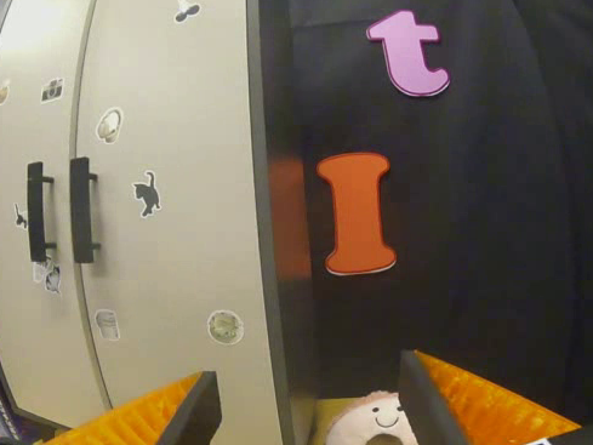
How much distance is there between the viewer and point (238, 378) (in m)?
0.444

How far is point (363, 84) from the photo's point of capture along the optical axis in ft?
3.066

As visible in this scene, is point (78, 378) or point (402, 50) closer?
point (78, 378)

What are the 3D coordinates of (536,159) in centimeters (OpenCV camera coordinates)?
(63.4, -18.0, 87.1)

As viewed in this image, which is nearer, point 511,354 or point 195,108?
point 195,108

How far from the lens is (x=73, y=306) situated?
47.7 cm

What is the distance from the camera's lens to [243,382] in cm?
44.4

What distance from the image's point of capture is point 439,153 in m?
0.920

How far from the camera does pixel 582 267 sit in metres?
0.805

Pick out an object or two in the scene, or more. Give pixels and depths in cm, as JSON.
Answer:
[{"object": "pink plush toy", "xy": [377, 429], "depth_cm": 61.5}]

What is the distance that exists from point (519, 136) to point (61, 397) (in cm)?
119.4

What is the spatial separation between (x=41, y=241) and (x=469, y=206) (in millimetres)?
918

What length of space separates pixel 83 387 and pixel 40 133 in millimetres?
445

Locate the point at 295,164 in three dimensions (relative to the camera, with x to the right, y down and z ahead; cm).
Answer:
(-0.2, -11.6, 67.6)

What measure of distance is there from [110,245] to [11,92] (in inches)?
15.02

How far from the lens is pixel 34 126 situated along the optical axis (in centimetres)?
49.2

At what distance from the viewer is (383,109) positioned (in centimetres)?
93.3
